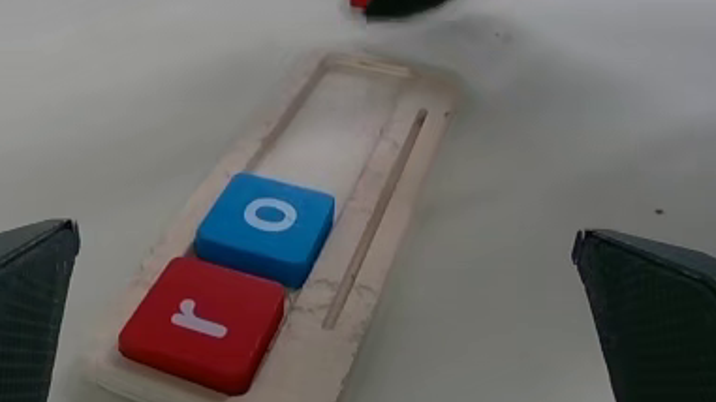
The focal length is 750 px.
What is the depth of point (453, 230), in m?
0.241
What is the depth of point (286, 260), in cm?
19.8
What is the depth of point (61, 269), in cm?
9.6
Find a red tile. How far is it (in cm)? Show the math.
Position in the image: (203, 327)
Edges: (143, 300), (267, 344)
Apparent size = √((267 − 143)² + (344 − 300)²) = 132 px
Physical size ≈ 3.4 cm
Depth = focal length × physical size / apparent size = 750 × 3.4 / 132 = 19.3 cm
